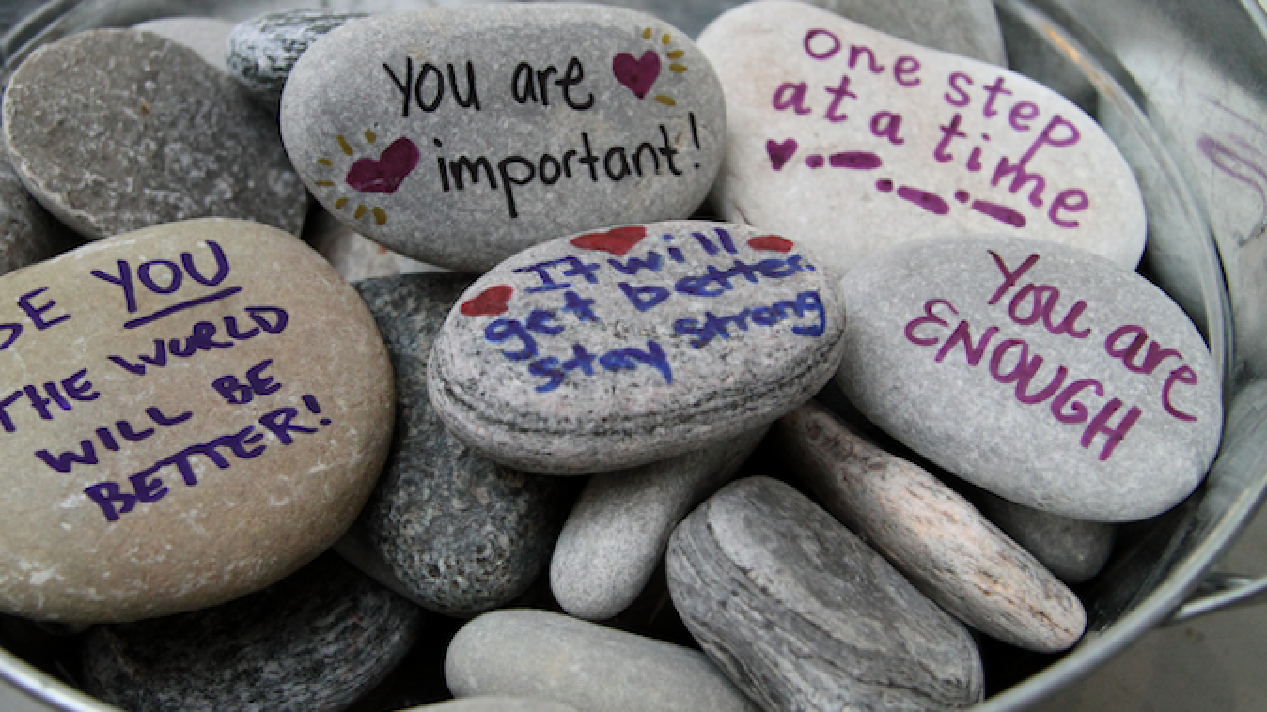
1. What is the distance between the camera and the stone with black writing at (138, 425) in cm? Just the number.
23.9
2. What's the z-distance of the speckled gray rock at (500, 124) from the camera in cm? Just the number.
26.6
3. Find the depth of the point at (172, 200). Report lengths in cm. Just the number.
28.3
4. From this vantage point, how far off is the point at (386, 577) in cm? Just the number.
25.9
